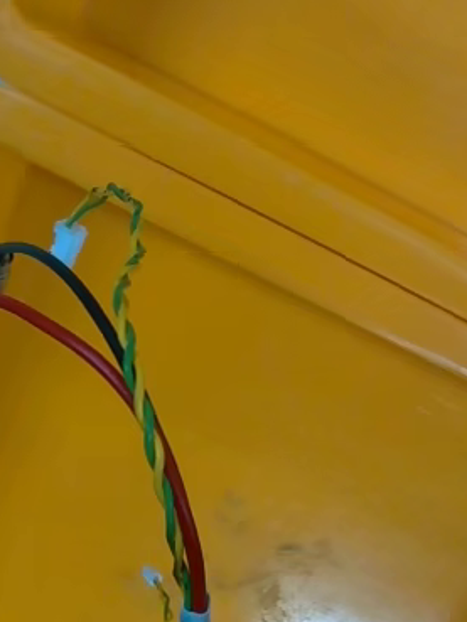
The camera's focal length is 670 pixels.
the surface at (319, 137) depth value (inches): 9.4
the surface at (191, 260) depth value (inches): 9.8
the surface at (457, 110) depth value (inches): 9.3
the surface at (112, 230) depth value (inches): 9.6
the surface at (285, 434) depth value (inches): 10.7
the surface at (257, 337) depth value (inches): 10.2
